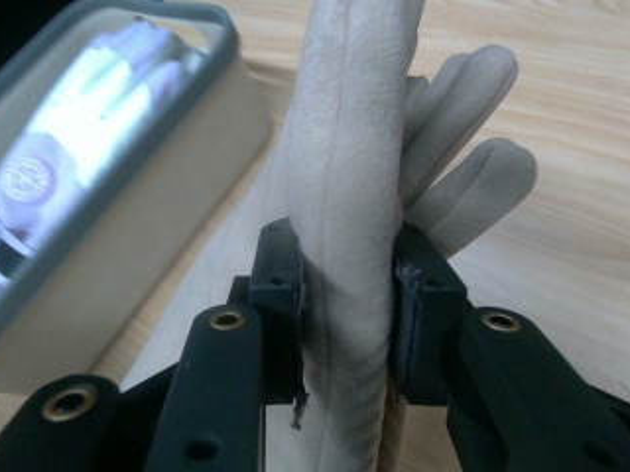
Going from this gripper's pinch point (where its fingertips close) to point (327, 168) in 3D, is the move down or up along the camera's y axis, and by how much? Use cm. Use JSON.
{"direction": "up", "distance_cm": 2.2}

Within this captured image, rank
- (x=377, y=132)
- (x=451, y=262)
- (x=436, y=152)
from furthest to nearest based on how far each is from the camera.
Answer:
(x=451, y=262) → (x=436, y=152) → (x=377, y=132)

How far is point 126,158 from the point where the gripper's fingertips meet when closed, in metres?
0.154

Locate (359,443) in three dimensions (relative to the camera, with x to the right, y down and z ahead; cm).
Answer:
(1.0, 4.8, 9.8)

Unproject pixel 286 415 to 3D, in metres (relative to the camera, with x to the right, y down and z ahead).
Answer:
(-0.007, 0.041, 0.097)

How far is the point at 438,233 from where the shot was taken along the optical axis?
120mm

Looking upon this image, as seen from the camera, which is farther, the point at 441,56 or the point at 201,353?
the point at 441,56

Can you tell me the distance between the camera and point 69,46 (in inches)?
13.28

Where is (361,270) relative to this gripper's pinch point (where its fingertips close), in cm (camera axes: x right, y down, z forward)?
(0.5, -0.2, -2.5)

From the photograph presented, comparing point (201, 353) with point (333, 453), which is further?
point (333, 453)

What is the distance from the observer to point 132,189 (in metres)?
0.229

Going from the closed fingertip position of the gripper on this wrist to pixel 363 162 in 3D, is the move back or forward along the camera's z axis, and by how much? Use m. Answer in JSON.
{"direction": "back", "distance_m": 0.026}

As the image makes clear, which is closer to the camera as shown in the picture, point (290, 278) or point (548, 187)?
point (290, 278)

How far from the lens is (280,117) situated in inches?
12.70

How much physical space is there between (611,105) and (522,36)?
80mm

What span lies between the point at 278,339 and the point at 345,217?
2.8 cm

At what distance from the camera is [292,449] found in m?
0.099

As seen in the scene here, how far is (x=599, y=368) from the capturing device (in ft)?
0.612

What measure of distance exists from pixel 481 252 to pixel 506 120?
9.0 centimetres

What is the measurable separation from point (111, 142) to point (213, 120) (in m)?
0.062

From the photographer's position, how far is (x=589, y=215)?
0.219 meters

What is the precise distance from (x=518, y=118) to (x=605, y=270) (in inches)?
4.06

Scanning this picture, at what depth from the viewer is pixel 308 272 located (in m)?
0.091

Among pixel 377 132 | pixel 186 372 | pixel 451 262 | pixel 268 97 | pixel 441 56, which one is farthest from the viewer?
pixel 268 97

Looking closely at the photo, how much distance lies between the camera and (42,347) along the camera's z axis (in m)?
0.224

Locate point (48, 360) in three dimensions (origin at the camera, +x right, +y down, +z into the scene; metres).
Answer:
(-0.150, 0.070, 0.232)
